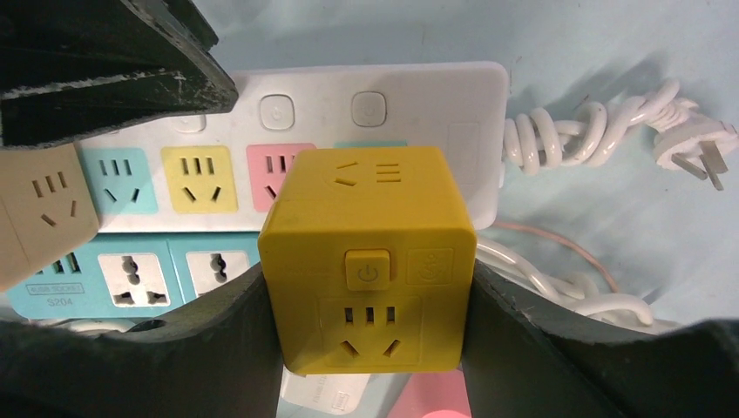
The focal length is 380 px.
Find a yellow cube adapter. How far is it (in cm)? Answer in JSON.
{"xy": [368, 241], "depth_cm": 9.9}
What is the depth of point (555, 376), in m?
0.061
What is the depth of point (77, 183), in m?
0.175
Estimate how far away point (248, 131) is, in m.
0.172
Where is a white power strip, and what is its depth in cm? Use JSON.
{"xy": [175, 180], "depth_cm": 18.2}
